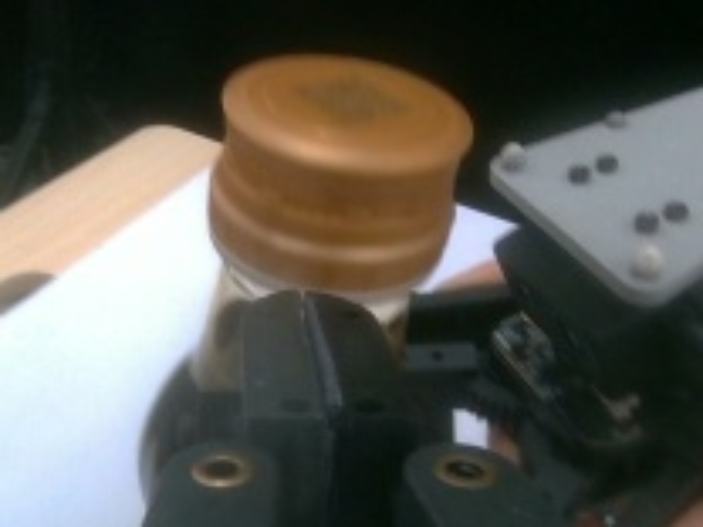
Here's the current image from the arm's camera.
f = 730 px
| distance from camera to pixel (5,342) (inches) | 14.9 |
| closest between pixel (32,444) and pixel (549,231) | pixel (549,231) |
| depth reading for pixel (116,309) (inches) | 16.5 |
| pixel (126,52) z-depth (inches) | 46.4 |
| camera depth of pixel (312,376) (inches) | 3.5 |
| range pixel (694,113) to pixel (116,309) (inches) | 12.9 |
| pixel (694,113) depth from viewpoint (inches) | 6.9 |
